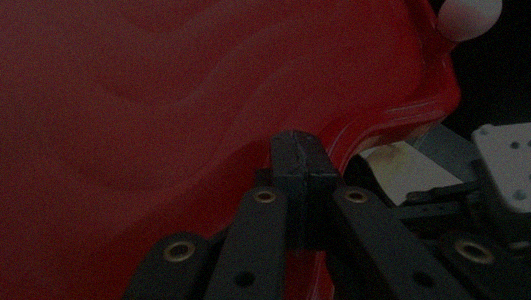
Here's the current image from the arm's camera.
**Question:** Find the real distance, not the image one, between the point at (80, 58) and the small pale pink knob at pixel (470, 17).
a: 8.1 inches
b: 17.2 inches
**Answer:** a

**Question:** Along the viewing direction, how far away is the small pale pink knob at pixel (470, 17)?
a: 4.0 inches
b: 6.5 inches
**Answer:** b

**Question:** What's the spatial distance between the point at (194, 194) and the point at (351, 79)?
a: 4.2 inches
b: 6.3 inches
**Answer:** a

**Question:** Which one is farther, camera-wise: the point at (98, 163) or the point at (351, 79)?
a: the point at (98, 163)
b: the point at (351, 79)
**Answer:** b

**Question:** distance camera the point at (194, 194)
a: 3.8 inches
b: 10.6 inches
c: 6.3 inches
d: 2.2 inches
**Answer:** a

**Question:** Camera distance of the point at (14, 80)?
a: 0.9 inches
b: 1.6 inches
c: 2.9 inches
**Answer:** c

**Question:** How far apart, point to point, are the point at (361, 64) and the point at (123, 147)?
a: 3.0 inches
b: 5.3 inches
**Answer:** b

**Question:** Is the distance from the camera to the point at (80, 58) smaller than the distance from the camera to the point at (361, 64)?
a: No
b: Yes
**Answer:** b

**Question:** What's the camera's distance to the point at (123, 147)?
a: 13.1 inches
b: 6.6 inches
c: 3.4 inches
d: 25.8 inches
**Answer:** c

